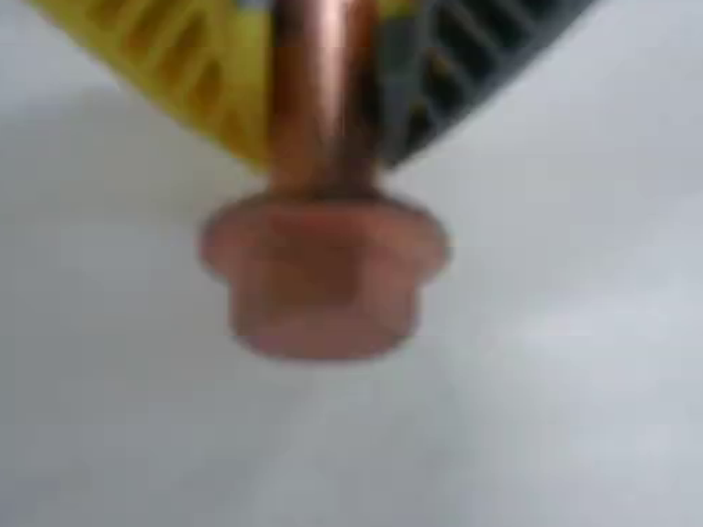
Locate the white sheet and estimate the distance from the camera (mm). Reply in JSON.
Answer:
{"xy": [598, 484], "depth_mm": 158}

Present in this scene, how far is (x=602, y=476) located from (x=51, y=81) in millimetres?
162

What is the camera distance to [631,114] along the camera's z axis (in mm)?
137

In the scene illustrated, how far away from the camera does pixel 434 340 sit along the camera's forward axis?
0.15 metres

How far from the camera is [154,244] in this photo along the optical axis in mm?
149

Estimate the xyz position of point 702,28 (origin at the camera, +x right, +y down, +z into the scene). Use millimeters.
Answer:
(72, -48, 132)

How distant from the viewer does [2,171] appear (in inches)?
5.77

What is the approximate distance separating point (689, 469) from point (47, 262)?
0.545 ft

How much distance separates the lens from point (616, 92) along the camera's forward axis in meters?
0.14

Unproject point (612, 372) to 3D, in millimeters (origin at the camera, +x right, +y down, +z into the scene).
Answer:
(63, 26, 151)

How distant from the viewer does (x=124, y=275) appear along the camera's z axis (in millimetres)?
151

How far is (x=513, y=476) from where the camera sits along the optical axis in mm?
159

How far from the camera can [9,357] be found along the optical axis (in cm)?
15.8

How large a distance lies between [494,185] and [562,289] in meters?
0.03

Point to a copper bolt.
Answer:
[320,236]

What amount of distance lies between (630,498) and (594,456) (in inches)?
0.61
